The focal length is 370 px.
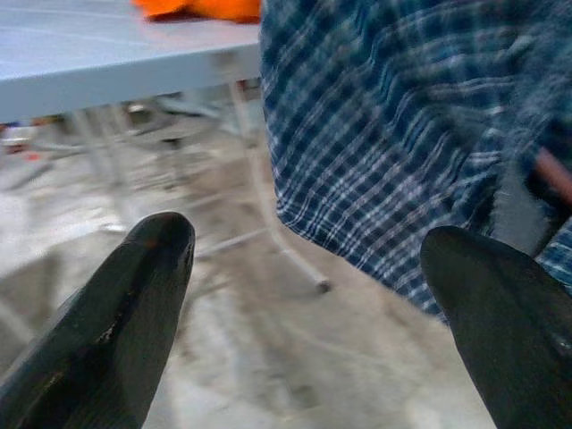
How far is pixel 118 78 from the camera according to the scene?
0.409m

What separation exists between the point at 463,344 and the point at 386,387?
33.88 inches

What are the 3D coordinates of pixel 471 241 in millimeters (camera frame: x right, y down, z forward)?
(42, 6, 84)

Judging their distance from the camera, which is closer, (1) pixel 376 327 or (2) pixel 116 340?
(2) pixel 116 340

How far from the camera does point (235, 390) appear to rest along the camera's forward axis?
84.3 centimetres

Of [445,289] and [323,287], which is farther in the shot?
[323,287]

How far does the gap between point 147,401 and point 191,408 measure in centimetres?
86.7

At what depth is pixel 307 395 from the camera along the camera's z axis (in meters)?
0.831

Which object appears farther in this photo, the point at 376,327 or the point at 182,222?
the point at 376,327

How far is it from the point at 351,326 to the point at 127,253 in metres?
0.939

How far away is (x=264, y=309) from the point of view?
99.0 cm

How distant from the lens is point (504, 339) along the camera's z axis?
69 millimetres

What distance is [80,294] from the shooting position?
63 mm

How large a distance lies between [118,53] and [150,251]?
446mm

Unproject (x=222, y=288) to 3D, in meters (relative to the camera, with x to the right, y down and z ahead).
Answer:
(-0.193, 0.214, 1.050)

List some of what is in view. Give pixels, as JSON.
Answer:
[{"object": "plaid cloth", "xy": [393, 152]}]

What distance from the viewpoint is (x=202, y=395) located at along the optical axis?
2.750 feet

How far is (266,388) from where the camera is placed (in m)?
0.844
